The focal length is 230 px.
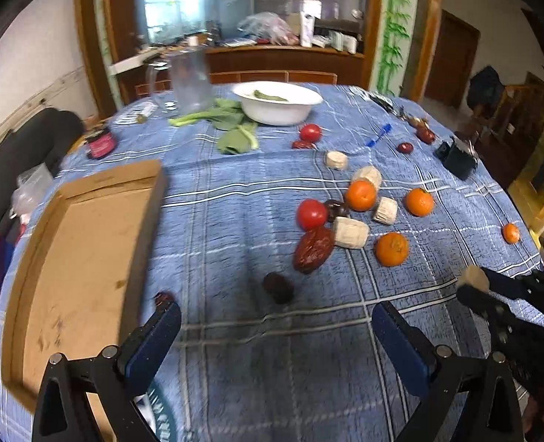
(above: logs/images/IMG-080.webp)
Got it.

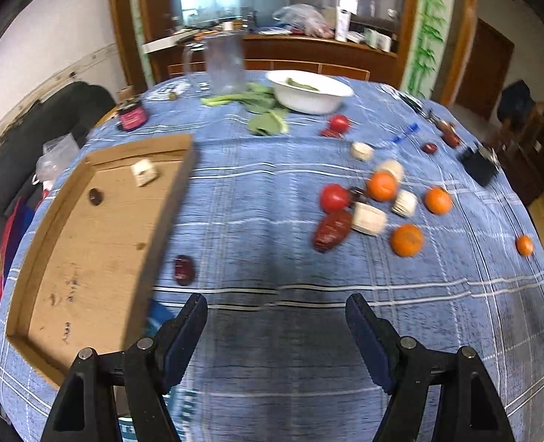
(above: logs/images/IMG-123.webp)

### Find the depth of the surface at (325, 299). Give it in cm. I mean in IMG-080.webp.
17.6 cm

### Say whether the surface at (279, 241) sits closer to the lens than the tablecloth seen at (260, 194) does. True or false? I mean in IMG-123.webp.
True

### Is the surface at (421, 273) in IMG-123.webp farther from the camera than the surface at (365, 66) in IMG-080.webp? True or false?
False

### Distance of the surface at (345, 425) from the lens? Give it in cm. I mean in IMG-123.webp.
10.6 cm

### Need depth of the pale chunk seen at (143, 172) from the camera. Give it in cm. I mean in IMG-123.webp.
23.8 cm

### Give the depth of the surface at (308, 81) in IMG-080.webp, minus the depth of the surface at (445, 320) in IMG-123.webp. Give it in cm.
65.6 cm

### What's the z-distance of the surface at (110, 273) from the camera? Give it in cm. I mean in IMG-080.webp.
18.4 cm

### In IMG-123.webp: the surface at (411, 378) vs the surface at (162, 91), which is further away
The surface at (162, 91)

